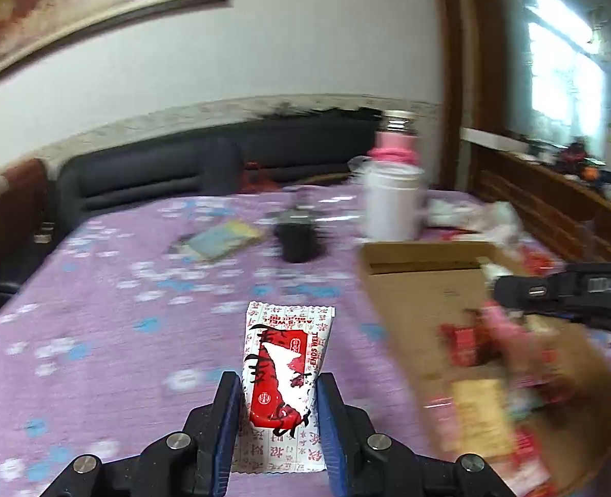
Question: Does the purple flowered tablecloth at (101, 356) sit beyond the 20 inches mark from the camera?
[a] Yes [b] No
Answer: [b]

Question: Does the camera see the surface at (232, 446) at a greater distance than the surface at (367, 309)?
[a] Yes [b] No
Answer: [b]

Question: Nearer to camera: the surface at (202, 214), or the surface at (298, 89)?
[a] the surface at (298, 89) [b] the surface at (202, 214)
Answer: [b]

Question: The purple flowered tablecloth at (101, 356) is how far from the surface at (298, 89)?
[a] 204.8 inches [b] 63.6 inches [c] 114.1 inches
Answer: [b]

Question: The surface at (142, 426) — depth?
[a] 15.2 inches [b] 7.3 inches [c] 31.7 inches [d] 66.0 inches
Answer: [b]

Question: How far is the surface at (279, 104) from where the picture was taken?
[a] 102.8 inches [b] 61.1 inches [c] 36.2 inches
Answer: [b]

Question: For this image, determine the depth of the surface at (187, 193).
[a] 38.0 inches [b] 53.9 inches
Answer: [b]

